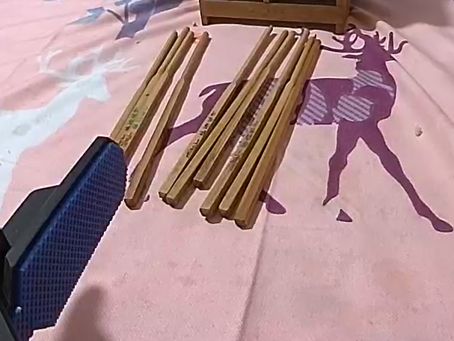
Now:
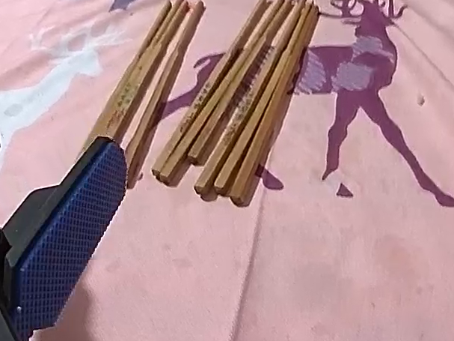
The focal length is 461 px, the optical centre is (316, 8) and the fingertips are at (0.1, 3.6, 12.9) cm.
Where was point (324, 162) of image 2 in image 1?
[325, 189]
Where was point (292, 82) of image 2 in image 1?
[294, 112]
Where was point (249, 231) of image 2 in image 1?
[252, 252]
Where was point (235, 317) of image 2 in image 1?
[238, 331]
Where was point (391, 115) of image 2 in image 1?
[390, 145]
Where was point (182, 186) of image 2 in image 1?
[188, 208]
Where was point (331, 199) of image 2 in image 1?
[332, 224]
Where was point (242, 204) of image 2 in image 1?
[246, 227]
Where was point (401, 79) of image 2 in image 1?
[400, 112]
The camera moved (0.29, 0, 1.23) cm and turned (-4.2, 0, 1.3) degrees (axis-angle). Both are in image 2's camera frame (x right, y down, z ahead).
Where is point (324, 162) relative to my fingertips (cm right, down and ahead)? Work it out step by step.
In image 1: (325, 189)
Lens distortion: too large to triangulate
Estimated depth ≈ 22.6 cm
Right of the camera ≈ 0.4 cm
Down from the camera ≈ 7.8 cm
From the fingertips = (right, down, depth) - fingertips = (0.4, 7.8, 22.6) - (0.1, 3.6, 12.9) = (0.3, 4.2, 9.7) cm
Between the fingers? no
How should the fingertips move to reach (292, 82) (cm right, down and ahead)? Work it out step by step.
In image 1: (294, 112)
Lens distortion: small
Corrected for the turn = (294, 112) rotated by (4.2, 0, -1.3) degrees = (296, 77)
Disparity in y = 77 - 82 = -5 px, too small to triangulate
Estimated depth ≈ 29.2 cm
Right of the camera = (x - centre x) * depth / focal length = (292 - 316) * 29.2 / 461 = -1.5 cm
Down from the camera = (y - centre y) * depth / focal length = (82 - 8) * 29.2 / 461 = 4.7 cm
From the fingertips = (right, down, depth) - fingertips = (-1.5, 4.7, 29.2) - (0.1, 3.6, 12.9) = (-1.6, 1.1, 16.3) cm
Between the fingers? no
